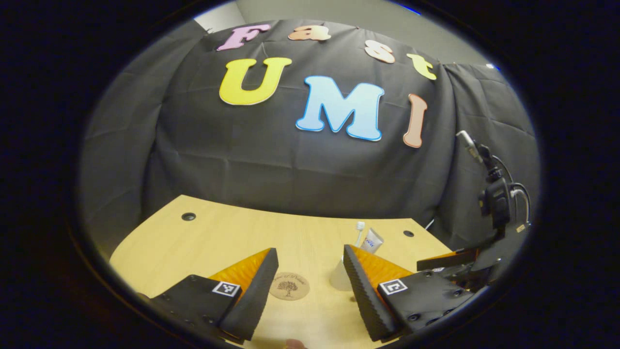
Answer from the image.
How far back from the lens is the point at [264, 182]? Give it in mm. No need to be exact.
Looks like 732 mm.
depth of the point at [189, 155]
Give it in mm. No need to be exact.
Roughly 632 mm.
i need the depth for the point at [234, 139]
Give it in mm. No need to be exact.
Roughly 660 mm.
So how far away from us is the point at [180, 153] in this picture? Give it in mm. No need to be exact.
616 mm from the camera.
